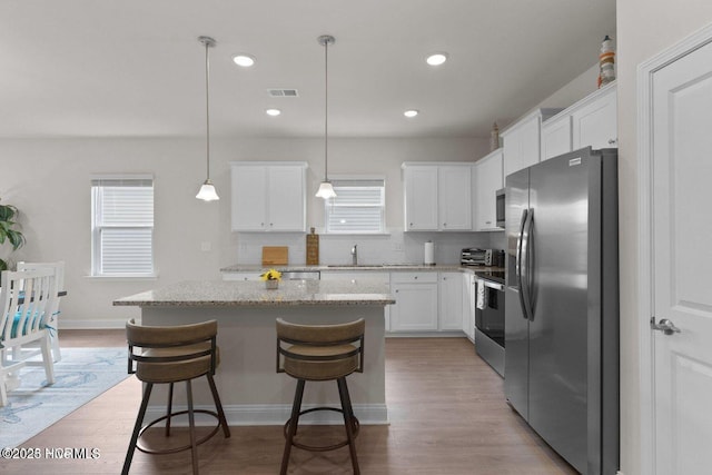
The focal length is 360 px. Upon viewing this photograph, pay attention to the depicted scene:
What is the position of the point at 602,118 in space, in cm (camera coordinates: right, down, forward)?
(162, -78, 239)

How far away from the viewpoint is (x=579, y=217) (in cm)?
195

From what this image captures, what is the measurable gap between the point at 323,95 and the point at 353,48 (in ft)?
3.15

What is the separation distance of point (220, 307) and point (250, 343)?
0.33 metres

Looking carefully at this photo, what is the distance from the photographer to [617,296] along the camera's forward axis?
1912 millimetres

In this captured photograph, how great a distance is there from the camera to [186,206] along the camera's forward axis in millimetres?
5328

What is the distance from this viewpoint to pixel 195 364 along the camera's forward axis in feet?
6.55

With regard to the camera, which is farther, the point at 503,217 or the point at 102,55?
the point at 503,217

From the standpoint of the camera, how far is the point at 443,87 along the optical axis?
3.61m

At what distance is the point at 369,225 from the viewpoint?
17.6 ft

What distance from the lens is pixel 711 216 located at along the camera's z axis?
4.73ft

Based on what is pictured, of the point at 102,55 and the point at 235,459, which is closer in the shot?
the point at 235,459

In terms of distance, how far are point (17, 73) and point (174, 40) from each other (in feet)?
5.84

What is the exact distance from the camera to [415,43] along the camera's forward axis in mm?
2809

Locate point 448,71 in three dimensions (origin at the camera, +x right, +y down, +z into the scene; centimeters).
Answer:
(84, -150, 327)

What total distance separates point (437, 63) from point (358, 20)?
2.98ft

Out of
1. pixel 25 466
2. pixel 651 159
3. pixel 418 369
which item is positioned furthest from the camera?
pixel 418 369

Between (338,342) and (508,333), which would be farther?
(508,333)

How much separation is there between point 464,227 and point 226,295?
3597 mm

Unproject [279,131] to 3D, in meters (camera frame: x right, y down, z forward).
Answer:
(-1.05, -1.46, 5.02)

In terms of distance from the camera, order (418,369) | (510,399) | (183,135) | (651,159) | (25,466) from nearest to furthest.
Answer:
(651,159) → (25,466) → (510,399) → (418,369) → (183,135)

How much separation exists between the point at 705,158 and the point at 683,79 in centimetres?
36

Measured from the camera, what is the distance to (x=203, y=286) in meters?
2.82
